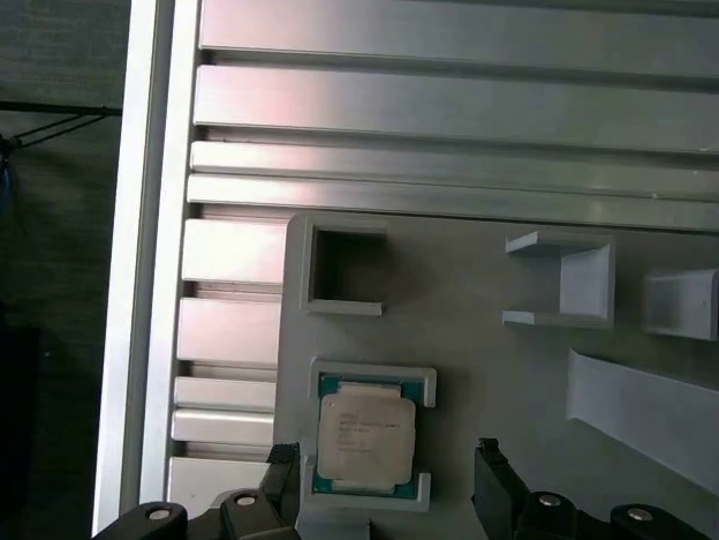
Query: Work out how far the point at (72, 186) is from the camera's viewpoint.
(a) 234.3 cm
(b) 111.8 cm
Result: b
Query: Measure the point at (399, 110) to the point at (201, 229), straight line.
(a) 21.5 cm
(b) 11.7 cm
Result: b
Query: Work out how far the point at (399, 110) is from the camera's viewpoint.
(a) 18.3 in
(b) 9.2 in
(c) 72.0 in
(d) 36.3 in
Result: b
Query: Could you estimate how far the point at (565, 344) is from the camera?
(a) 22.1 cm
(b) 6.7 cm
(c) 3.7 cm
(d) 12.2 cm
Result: a
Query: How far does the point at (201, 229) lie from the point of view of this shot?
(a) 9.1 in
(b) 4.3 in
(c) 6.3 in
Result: a
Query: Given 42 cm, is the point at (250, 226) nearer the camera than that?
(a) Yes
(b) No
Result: a
